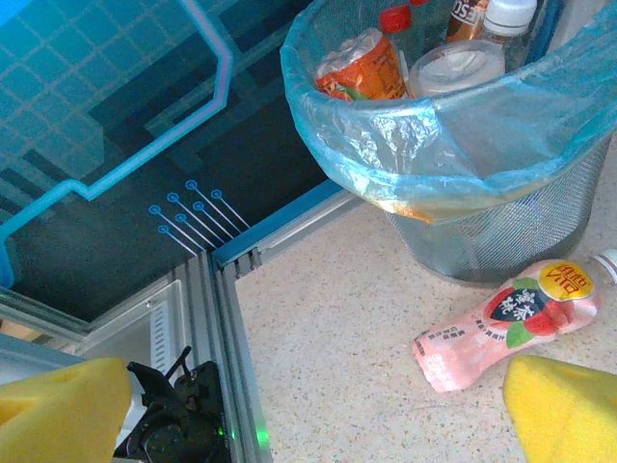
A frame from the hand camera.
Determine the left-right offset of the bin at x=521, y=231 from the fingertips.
Right 18.3cm
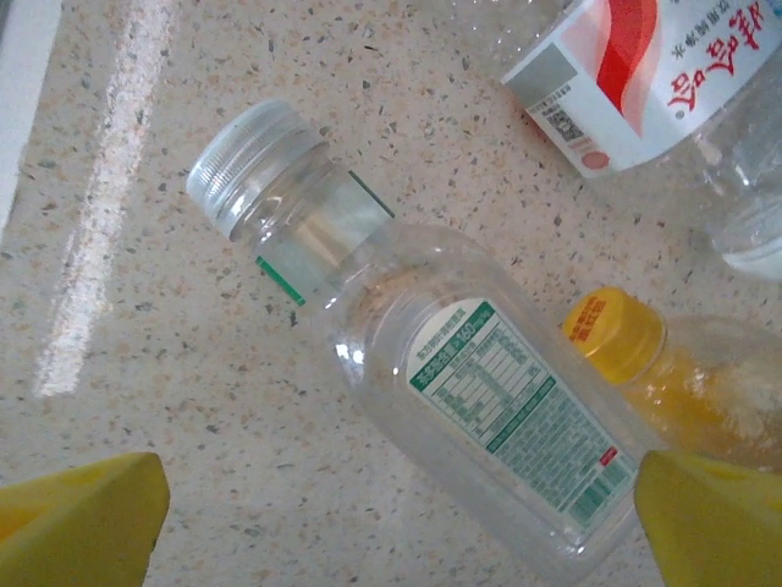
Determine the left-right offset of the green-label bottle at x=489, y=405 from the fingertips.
Right 2.4cm
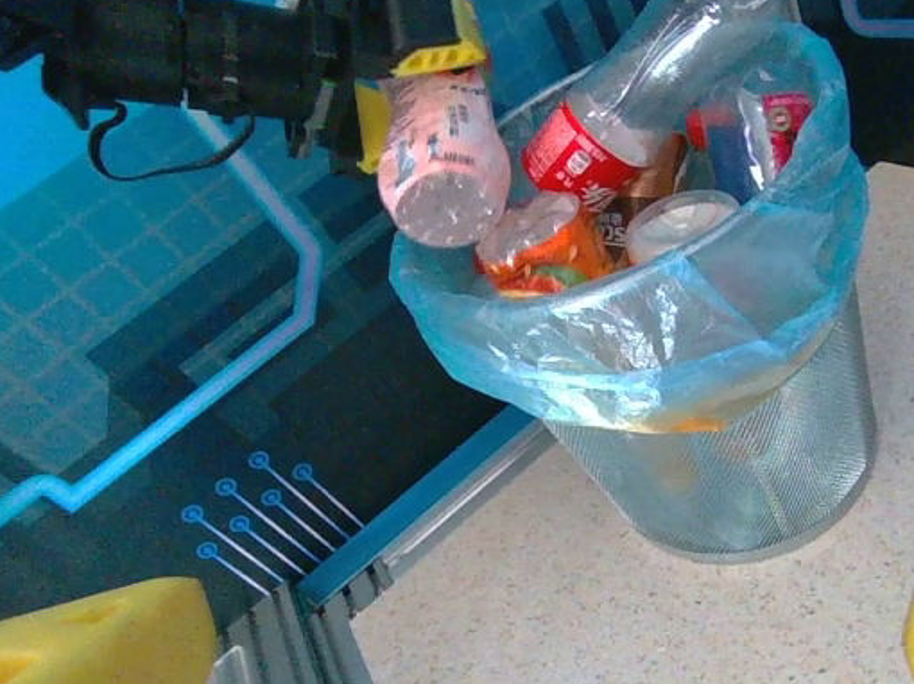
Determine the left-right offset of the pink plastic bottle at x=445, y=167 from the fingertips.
Left 5.2cm
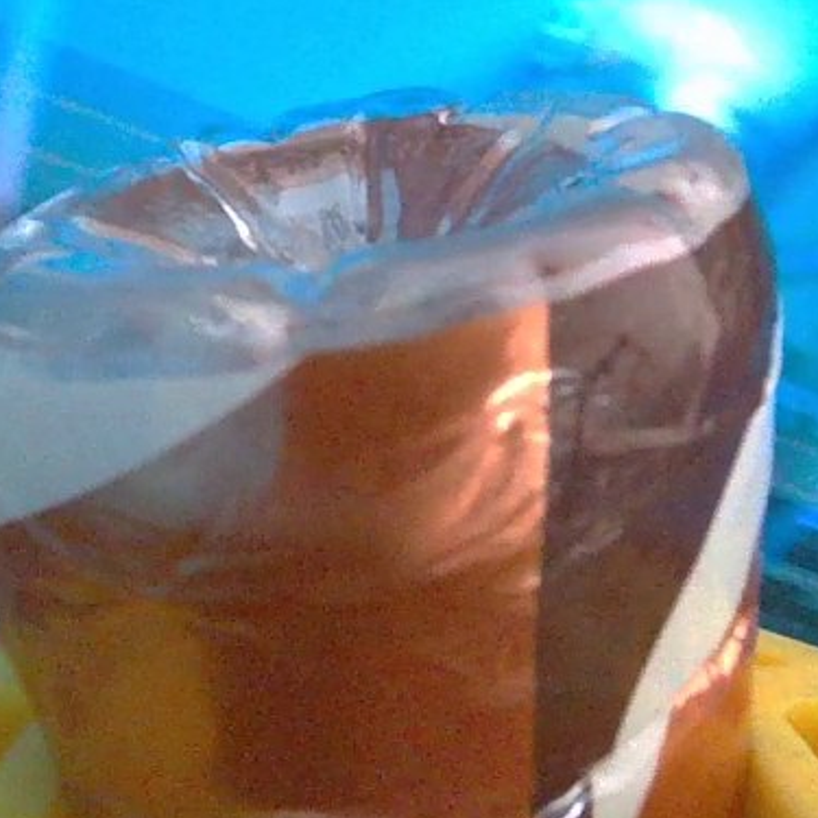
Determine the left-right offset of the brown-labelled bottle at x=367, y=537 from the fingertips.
Left 0.3cm
